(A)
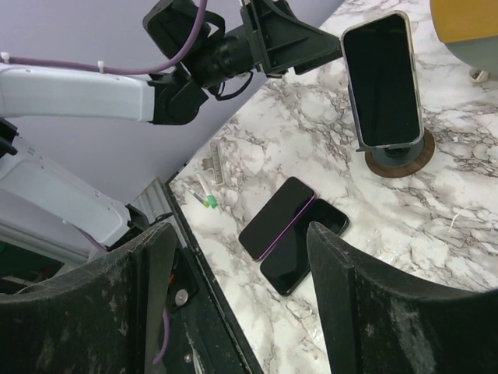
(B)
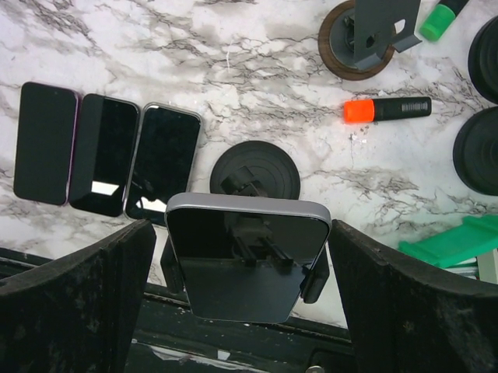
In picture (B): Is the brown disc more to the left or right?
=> right
